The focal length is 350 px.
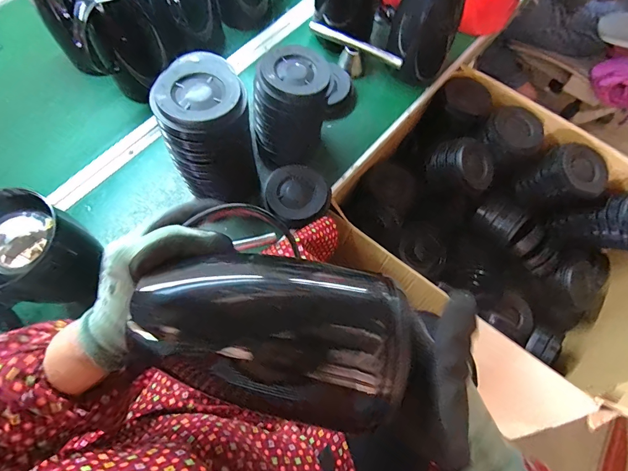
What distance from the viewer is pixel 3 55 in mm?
750

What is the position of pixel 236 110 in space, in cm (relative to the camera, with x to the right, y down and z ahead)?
(-10.1, -16.4, 45.8)

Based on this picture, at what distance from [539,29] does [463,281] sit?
927mm

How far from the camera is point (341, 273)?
0.975ft

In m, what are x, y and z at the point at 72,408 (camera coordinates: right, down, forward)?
(-0.194, 0.138, 0.279)

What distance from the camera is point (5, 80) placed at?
0.78 metres

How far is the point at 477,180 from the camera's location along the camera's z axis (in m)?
0.77

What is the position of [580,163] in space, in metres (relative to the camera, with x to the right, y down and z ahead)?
(0.555, -0.149, 0.725)

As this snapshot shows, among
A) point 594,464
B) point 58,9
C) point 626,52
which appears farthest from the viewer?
point 594,464

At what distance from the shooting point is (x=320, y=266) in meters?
0.30

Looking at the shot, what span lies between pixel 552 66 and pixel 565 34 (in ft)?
0.32

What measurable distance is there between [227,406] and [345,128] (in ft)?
1.75

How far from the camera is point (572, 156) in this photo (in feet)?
2.39

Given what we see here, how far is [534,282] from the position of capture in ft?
2.58

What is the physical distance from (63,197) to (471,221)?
2.737ft

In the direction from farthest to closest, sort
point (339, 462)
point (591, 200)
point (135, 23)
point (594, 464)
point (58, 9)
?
point (594, 464)
point (591, 200)
point (135, 23)
point (58, 9)
point (339, 462)

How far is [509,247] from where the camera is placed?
2.513 ft

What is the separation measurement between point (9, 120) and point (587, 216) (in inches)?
51.84

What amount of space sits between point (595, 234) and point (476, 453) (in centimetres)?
73.9

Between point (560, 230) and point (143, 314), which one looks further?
point (560, 230)

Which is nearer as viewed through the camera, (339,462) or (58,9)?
(339,462)

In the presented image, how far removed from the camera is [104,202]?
64.7 cm

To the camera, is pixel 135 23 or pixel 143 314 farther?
pixel 135 23
